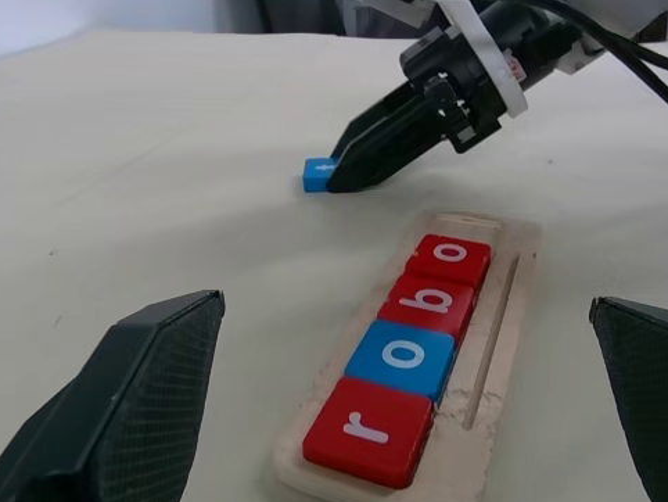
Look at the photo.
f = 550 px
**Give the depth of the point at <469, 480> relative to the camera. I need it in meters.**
0.140 meters.

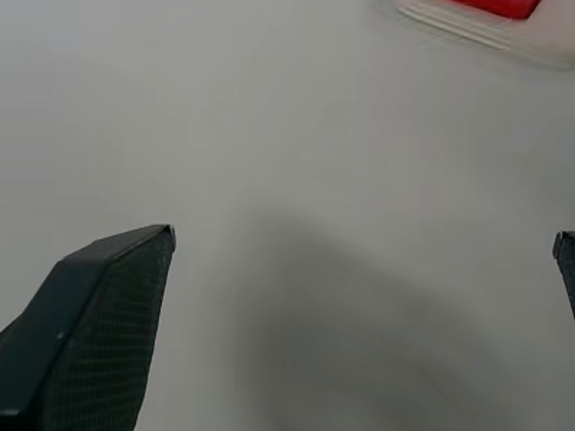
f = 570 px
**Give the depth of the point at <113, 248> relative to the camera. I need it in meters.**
0.084 meters.

